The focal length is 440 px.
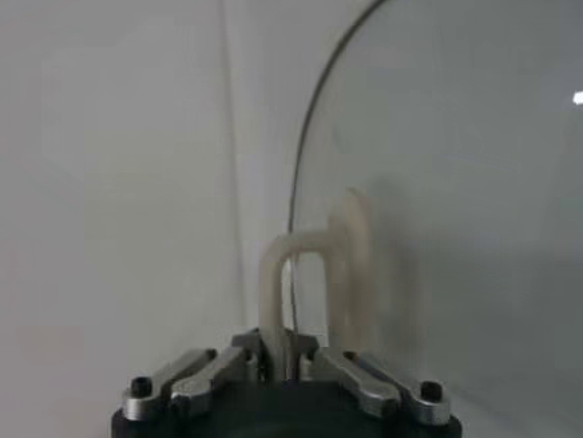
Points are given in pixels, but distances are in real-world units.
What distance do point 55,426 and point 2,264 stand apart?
0.611ft

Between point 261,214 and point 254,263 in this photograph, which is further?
point 254,263

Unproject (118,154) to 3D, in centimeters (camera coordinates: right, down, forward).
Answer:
(-18.8, -6.9, 46.4)

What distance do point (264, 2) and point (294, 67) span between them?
86mm

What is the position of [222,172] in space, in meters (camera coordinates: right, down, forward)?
(-0.080, -0.053, 0.501)

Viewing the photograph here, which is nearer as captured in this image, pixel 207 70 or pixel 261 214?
pixel 261 214

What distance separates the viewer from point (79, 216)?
1.490 ft

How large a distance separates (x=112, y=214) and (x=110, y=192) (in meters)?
0.025

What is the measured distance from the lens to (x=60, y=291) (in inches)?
17.76

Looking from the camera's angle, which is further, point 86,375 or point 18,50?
point 86,375

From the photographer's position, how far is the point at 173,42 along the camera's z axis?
1.554ft

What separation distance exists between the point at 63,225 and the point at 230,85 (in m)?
0.235

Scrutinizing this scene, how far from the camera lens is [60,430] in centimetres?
45.6

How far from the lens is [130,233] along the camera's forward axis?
0.473 m

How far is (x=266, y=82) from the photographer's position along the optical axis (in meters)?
0.383

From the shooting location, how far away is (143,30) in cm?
46.4

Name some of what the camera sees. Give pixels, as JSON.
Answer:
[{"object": "handle", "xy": [296, 284]}, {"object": "glass", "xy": [495, 210]}]

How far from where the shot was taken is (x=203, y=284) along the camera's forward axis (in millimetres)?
504
